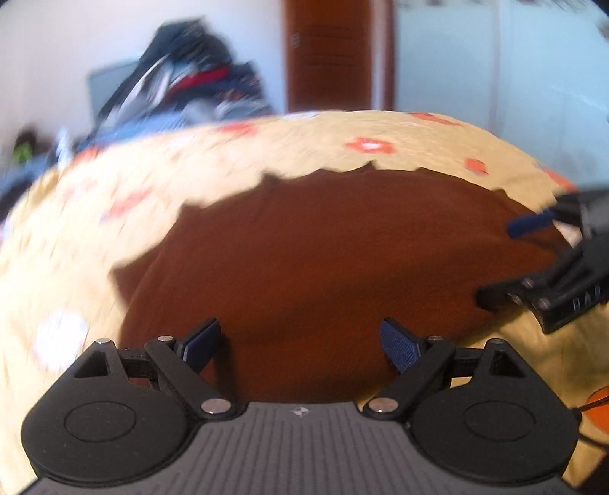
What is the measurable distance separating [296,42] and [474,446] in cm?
275.5

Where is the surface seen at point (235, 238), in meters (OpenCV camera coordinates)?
(-0.061, -0.008, 0.247)

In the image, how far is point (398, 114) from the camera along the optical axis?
77.9 centimetres

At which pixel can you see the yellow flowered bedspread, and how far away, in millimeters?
[95, 236], 290 millimeters

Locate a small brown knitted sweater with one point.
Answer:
(323, 258)

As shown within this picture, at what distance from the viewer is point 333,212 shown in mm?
274

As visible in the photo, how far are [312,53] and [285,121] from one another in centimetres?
206.1

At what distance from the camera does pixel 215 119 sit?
1857 millimetres

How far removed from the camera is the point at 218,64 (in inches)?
64.07

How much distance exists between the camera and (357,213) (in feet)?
0.88

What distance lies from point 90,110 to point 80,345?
2.73 metres

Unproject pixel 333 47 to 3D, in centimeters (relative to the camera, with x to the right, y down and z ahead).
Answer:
(28.0, -186.1, 217.3)

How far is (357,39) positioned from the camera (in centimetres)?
217.4

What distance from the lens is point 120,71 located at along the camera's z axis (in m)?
1.70

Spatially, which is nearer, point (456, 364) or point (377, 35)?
point (456, 364)

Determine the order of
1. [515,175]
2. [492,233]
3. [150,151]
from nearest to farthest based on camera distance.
[492,233] < [515,175] < [150,151]

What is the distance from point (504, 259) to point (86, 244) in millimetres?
446

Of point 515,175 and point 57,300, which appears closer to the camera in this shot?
point 57,300

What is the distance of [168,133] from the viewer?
68.1 cm
